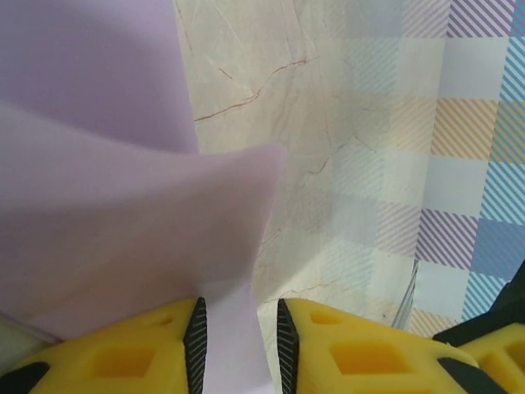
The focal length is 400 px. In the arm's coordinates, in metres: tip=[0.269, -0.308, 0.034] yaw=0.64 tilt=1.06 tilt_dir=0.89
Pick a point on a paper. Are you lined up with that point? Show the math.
Paper: pixel (48, 124)
Where the gripper would land if lowered vertically: (178, 298)
Error right in the image ≈ -0.031 m
Error up in the image ≈ 0.048 m
Image right, in the arm's axes = (cos(yaw), sin(yaw)) = (cos(0.64), sin(0.64)) = (0.802, 0.597)
Image up, in the arm's axes = (-sin(yaw), cos(yaw)) = (-0.597, 0.802)
Move = error right × image right + error up × image up = -0.031 × (0.802, 0.597) + 0.048 × (-0.597, 0.802) = (-0.054, 0.020) m
New position = tip + move = (0.269, -0.308) + (-0.054, 0.020) = (0.215, -0.288) m
Length of the move = √((-0.054)² + 0.020²) = 0.058 m
Lined up (within 0.02 m)? 0.058 ≥ 0.02, so no
